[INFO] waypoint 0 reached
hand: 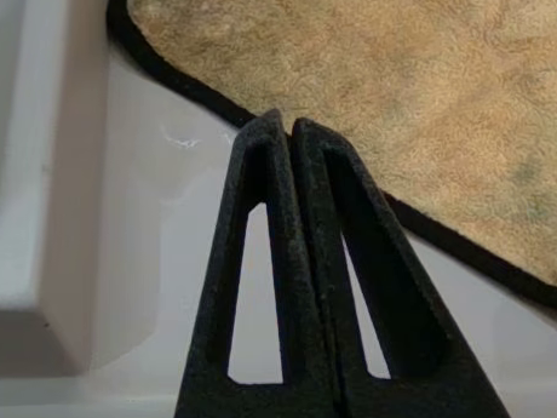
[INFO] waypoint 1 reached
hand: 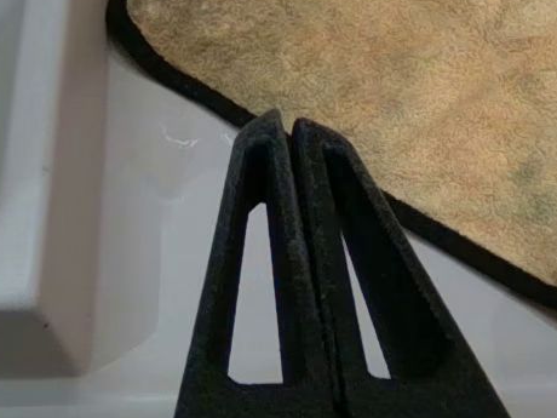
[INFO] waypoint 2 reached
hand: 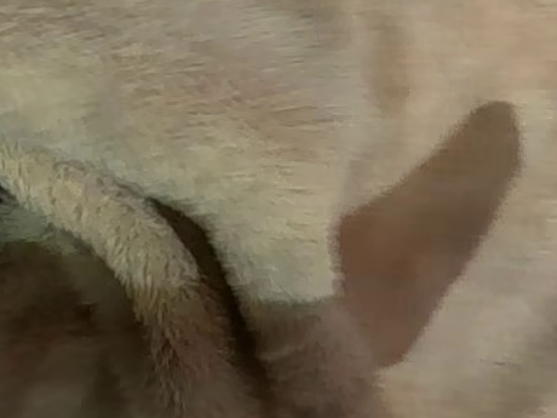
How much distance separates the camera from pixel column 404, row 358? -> 153 millimeters.
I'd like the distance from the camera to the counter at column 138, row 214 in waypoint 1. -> 287 millimeters.
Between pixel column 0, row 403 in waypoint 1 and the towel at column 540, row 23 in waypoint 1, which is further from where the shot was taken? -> The towel at column 540, row 23 in waypoint 1.
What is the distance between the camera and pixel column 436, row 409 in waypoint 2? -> 156 millimeters.
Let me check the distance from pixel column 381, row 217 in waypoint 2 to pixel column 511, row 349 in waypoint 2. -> 37 millimeters.
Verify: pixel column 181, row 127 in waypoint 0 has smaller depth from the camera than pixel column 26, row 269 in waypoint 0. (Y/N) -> N.
